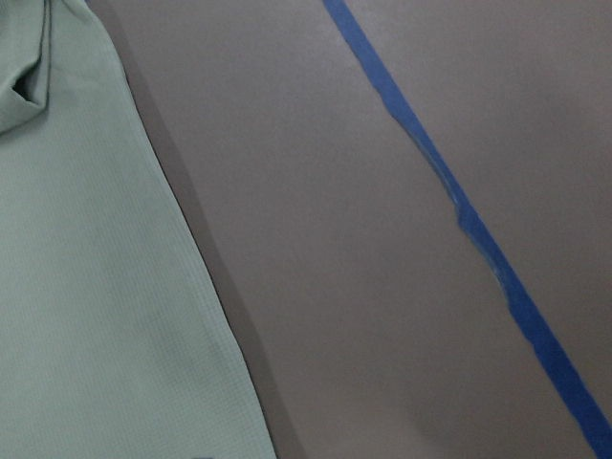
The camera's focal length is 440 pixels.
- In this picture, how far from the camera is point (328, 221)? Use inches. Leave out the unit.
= 8.3
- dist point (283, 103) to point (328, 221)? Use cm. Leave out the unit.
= 7.0
